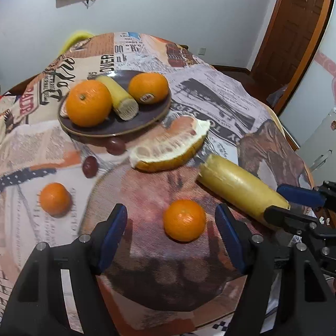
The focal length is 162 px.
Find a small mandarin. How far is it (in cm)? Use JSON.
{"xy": [184, 220], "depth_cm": 11.9}
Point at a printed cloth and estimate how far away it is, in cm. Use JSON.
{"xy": [224, 106], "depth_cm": 28.8}
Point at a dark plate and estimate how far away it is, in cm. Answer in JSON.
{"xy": [151, 119], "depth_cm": 21.7}
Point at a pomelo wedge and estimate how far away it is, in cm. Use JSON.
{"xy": [171, 148], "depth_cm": 17.9}
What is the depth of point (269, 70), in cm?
156.0
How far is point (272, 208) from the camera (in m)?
0.117
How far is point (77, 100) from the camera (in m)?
0.167
